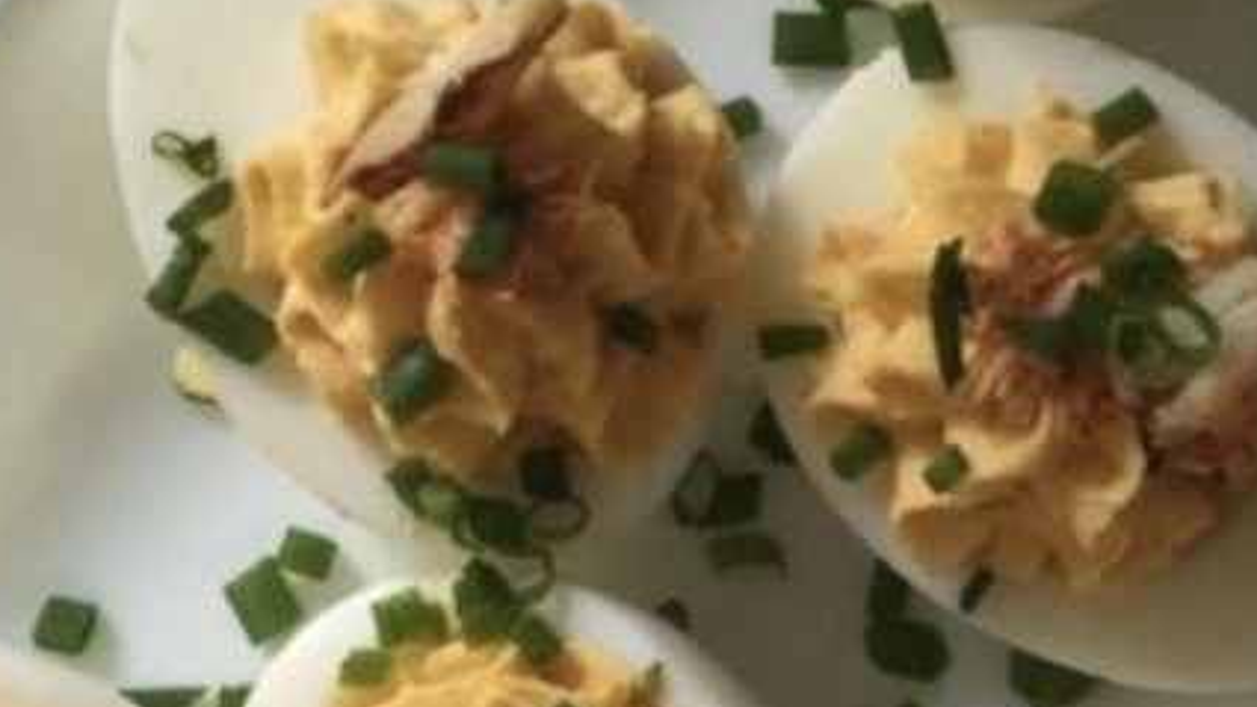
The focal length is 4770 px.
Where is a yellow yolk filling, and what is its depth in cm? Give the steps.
Pixel: (569, 249)
Endpoints: (244, 178), (734, 285)
Apparent span = √((734 - 244)² + (285 - 178)²) = 502 px
Real span ≈ 3.6 cm
Depth = focal length × real span / apparent span = 4770 × 3.6 / 502 = 34.2 cm
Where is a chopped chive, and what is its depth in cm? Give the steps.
Pixel: (947, 312)
Endpoints: (947, 241), (950, 388)
Apparent span = √((950 - 947)² + (388 - 241)²) = 147 px
Real span ≈ 1.1 cm
Depth = focal length × real span / apparent span = 4770 × 1.1 / 147 = 35.7 cm
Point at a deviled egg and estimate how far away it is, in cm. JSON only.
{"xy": [1095, 365], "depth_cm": 34.6}
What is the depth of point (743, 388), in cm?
36.7
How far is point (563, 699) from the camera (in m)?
0.342
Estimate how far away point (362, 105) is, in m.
0.341
